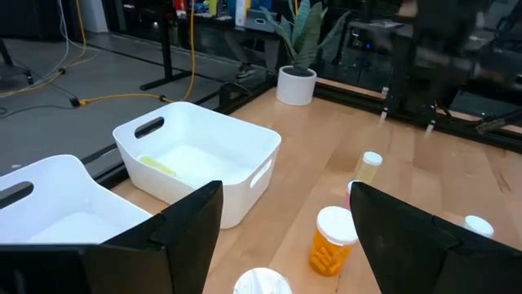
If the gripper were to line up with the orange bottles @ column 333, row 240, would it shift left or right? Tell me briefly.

Easy: right.

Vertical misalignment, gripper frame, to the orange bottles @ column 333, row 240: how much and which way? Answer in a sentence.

Nudge it 110 millimetres down.

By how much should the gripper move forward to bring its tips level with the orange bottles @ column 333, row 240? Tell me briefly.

109 millimetres more.

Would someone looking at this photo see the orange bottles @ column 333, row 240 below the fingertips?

Yes.

